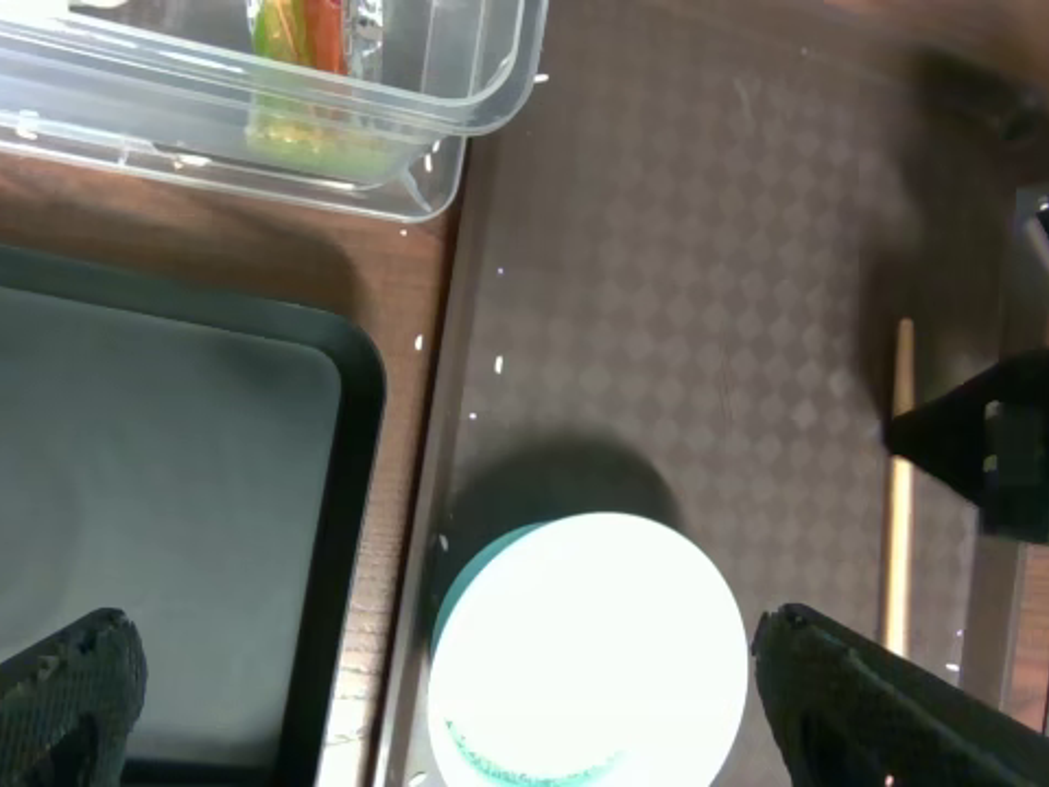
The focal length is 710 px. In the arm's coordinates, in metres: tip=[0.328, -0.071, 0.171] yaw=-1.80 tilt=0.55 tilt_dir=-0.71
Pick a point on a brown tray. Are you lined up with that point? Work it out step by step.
Brown tray: at (757, 171)
Where the gripper would land: (312, 495)
Error right in the picture ≈ 0.192 m
Error up in the picture ≈ 0.139 m
Picture right, in the arm's axes = (cos(yaw), sin(yaw)) = (cos(-1.80), sin(-1.80)) = (-0.227, -0.974)
Picture up, in the arm's axes = (-sin(yaw), cos(yaw)) = (0.974, -0.227)
Move = error right × picture right + error up × picture up = 0.192 × (-0.227, -0.974) + 0.139 × (0.974, -0.227) = (0.092, -0.219) m
New position = tip + move = (0.328, -0.071) + (0.092, -0.219) = (0.420, -0.290) m
Length of the move = √(0.092² + (-0.219)²) = 0.238 m
Lined up (within 0.02 m)? 0.238 ≥ 0.02, so no
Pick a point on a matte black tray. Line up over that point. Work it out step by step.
Matte black tray: at (112, 414)
Where the gripper would land: (312, 495)
Error right in the picture ≈ -0.069 m
Error up in the picture ≈ 0.029 m
Picture right, in the arm's axes = (cos(yaw), sin(yaw)) = (cos(-1.80), sin(-1.80)) = (-0.227, -0.974)
Picture up, in the arm's axes = (-sin(yaw), cos(yaw)) = (0.974, -0.227)
Move = error right × picture right + error up × picture up = -0.069 × (-0.227, -0.974) + 0.029 × (0.974, -0.227) = (0.044, 0.061) m
New position = tip + move = (0.328, -0.071) + (0.044, 0.061) = (0.372, -0.010) m
Length of the move = √(0.044² + 0.061²) = 0.075 m
Lined up already (within 0.02 m)? 0.075 ≥ 0.02, so no
